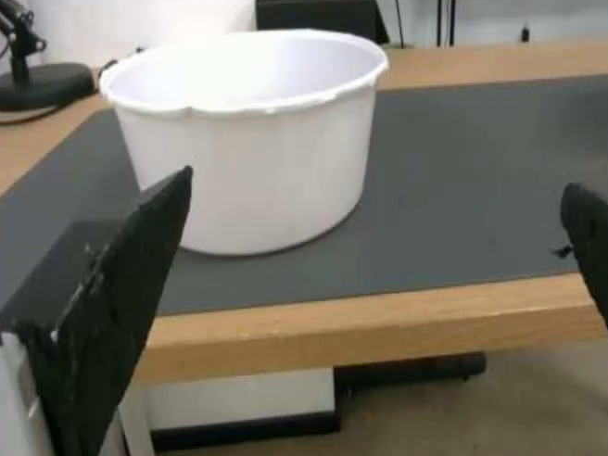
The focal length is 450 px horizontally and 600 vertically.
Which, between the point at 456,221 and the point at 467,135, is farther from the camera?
the point at 467,135

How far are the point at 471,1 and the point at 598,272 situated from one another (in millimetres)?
3227

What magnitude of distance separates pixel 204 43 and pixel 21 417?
44.4cm

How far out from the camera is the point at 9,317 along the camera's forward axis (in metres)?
0.083

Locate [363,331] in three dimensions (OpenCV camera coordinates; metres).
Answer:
(0.041, 0.051, 0.302)

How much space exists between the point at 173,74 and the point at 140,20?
1.609 feet

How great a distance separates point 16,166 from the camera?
530 mm

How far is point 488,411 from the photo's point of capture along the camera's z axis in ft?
3.978

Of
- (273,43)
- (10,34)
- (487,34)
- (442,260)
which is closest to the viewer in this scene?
(442,260)

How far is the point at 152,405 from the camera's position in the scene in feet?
3.955

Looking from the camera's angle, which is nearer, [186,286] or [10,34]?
[186,286]

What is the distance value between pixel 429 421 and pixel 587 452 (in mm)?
392

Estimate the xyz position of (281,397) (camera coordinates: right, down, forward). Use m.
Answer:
(-0.055, 0.325, 1.192)

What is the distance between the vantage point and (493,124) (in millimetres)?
523

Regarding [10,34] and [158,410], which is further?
[158,410]

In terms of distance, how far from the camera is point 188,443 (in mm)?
1224

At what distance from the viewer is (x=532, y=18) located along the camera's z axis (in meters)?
2.962

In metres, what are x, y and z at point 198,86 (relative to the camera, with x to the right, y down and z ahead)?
(-0.108, -0.111, 0.473)

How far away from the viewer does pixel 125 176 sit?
1.586 feet

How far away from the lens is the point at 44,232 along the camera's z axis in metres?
0.410

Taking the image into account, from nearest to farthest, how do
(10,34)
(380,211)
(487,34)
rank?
(380,211), (10,34), (487,34)

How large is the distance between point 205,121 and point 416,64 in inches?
21.73
